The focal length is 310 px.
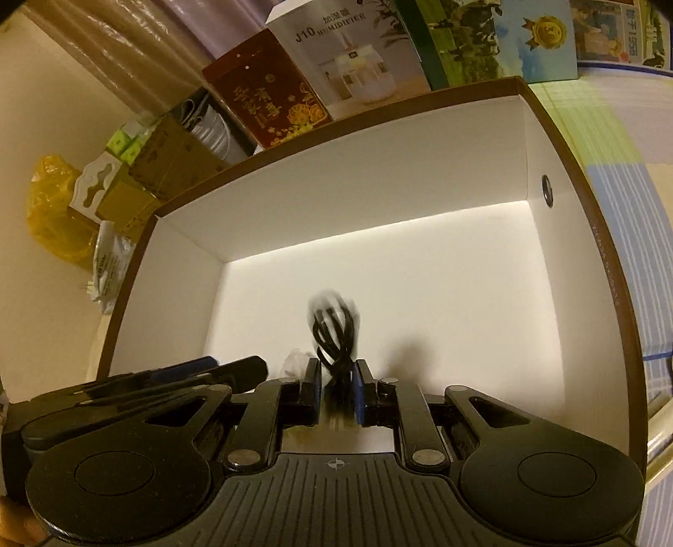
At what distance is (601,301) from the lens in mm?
90

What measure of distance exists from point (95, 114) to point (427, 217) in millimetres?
1787

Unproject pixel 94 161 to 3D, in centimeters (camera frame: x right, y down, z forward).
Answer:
(-99.7, -53.8, 93.5)

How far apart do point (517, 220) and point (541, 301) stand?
0.228ft

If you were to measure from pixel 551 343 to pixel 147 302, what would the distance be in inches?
13.14

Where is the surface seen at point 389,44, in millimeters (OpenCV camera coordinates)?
(57, -265, 258)

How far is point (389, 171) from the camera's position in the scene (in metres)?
0.21

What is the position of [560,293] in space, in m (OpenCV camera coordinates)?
(0.138, 0.001, 0.159)

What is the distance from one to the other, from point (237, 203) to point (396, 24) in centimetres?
25.0

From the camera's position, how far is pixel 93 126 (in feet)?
3.56

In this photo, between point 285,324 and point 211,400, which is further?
point 285,324

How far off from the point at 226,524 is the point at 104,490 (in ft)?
0.08

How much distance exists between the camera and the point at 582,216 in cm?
9.9

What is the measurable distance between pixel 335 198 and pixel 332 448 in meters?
0.19

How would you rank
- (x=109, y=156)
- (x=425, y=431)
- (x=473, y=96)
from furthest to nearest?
1. (x=109, y=156)
2. (x=473, y=96)
3. (x=425, y=431)

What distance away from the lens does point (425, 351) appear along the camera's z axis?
21.1 cm

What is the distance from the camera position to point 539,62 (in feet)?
0.75

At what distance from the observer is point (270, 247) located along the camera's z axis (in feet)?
1.06

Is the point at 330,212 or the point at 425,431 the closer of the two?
the point at 425,431

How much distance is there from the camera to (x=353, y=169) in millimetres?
214

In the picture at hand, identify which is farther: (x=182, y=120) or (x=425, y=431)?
(x=182, y=120)

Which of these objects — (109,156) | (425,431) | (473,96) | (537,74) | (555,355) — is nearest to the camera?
(425,431)

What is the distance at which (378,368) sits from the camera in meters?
0.22
